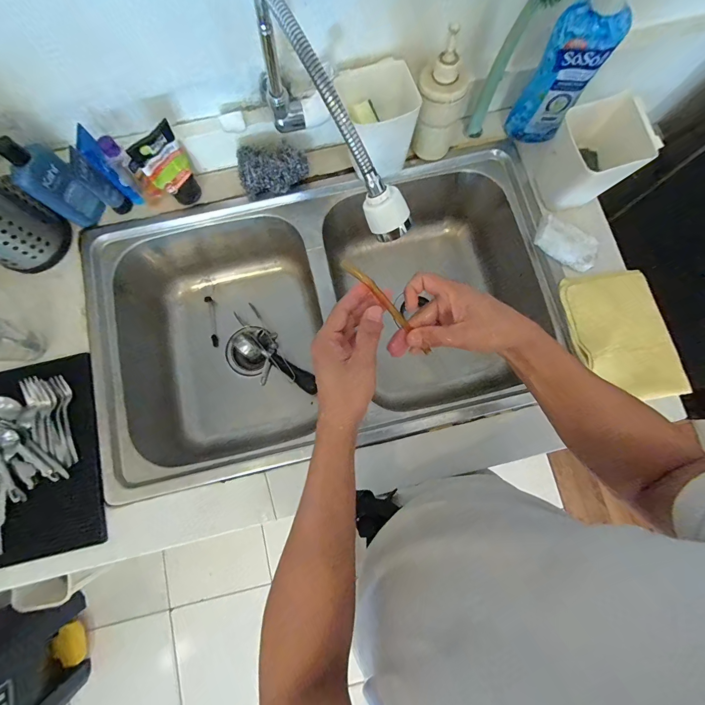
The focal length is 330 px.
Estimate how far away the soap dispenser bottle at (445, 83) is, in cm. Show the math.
Opposite edges: (450, 24), (436, 160)
Real size ≈ 21.4 cm
Size in the image = √((450 - 436)² + (160 - 24)²) = 137 px
Depth = focal length × real size / size in the image = 330 × 21.4 / 137 = 51.5 cm
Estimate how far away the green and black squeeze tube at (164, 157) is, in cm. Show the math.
Opposite edges: (149, 133), (193, 205)
Real size ≈ 13.9 cm
Size in the image = √((193 - 149)² + (205 - 133)²) = 84 px
Depth = focal length × real size / size in the image = 330 × 13.9 / 84 = 54.6 cm
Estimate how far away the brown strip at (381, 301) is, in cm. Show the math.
Opposite edges: (345, 261), (410, 330)
Real size ≈ 9.9 cm
Size in the image = √((410 - 345)² + (330 - 261)²) = 95 px
Depth = focal length × real size / size in the image = 330 × 9.9 / 95 = 34.4 cm
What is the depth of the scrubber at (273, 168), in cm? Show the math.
Opposite edges: (237, 169), (309, 169)
Real size ≈ 12.6 cm
Size in the image = 309 - 237 = 72 px
Depth = focal length × real size / size in the image = 330 × 12.6 / 72 = 57.8 cm
